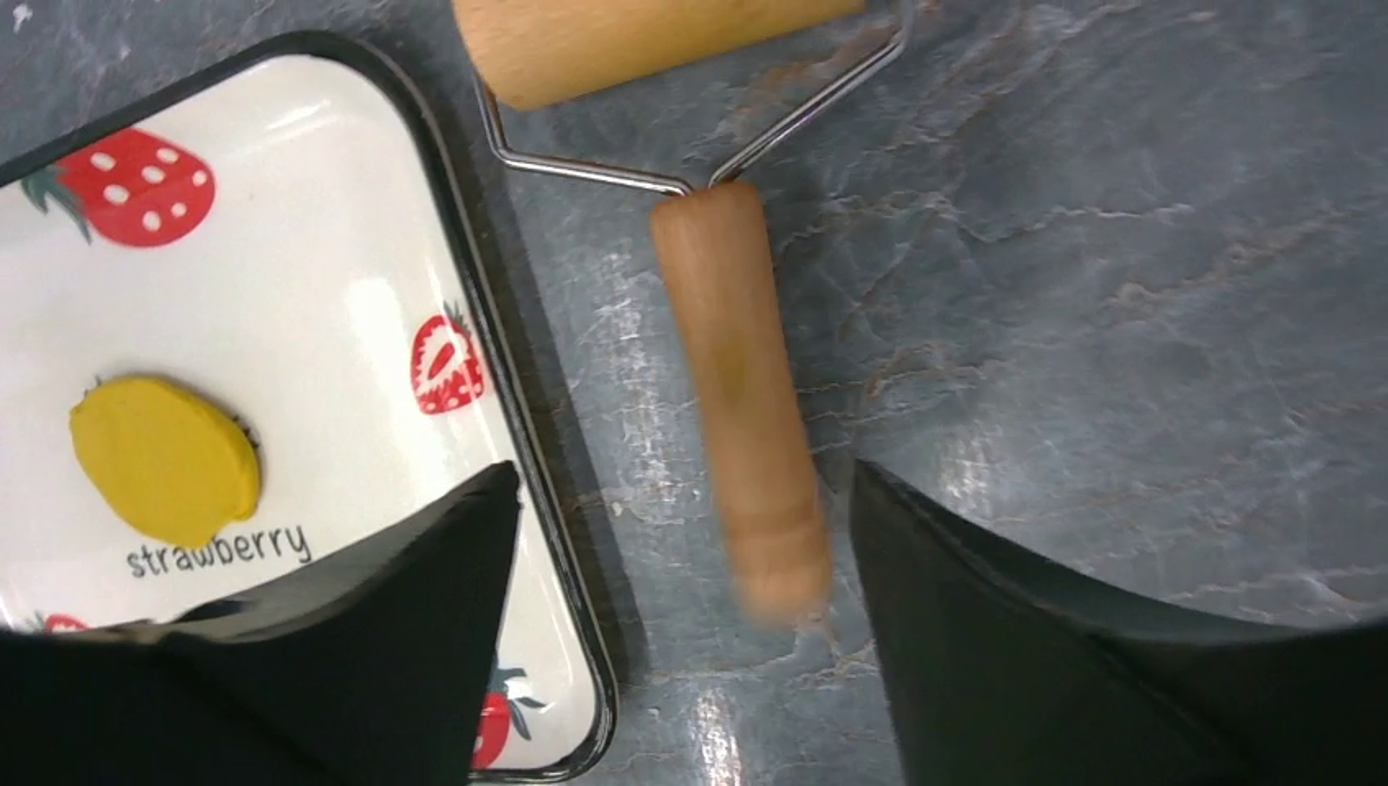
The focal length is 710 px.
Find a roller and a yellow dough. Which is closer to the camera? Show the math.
Roller: at (557, 49), depth ≈ 16.3 cm
Yellow dough: at (166, 454), depth ≈ 28.0 cm
Depths: 16.3 < 28.0
Closer to the camera: roller
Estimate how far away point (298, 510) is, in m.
0.277
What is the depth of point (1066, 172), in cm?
17.5
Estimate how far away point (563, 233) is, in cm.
21.8
